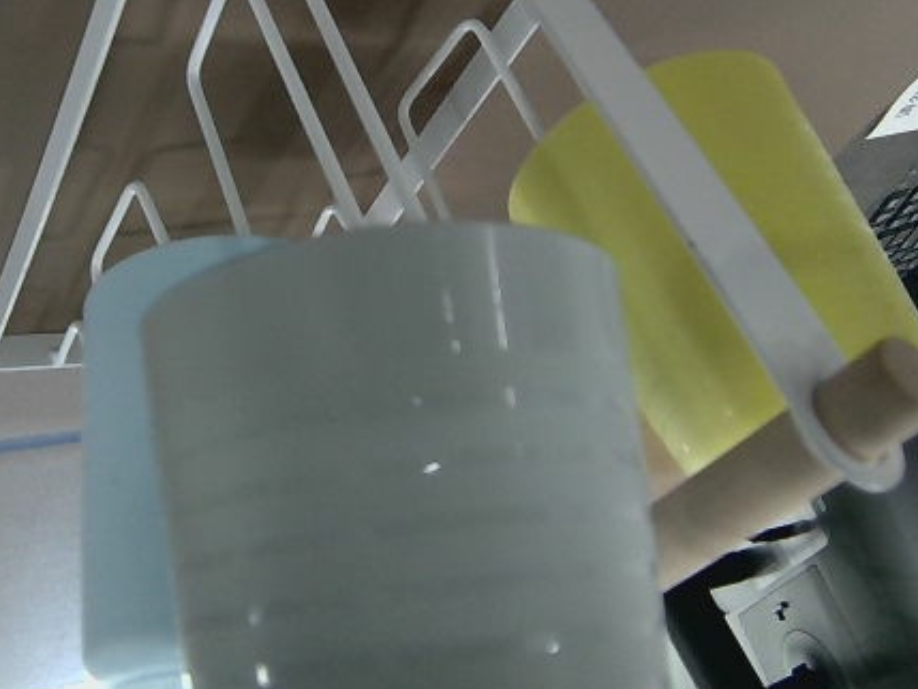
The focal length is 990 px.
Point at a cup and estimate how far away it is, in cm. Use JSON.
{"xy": [396, 418], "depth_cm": 10.4}
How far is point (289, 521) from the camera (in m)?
0.11
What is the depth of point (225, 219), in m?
0.34
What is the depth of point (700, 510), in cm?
16.8
